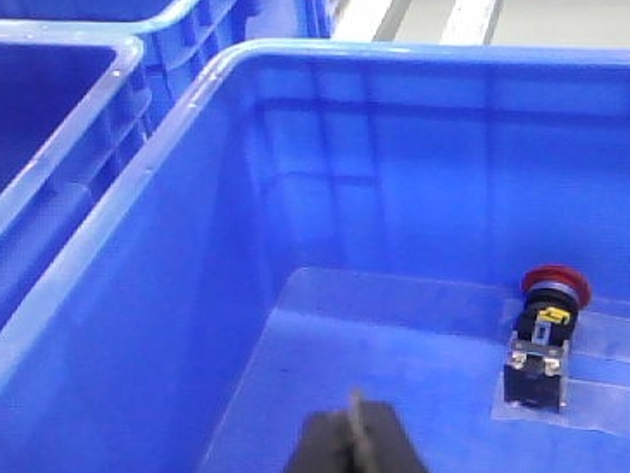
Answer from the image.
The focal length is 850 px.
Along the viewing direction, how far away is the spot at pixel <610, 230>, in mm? About 463 mm
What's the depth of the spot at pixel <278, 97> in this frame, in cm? About 47.0 cm
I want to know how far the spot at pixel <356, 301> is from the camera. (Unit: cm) About 52.6 cm
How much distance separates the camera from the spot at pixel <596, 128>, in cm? About 42.4 cm
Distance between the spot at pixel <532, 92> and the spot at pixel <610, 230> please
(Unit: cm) About 9.6 cm
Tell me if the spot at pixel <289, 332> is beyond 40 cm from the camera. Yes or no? Yes
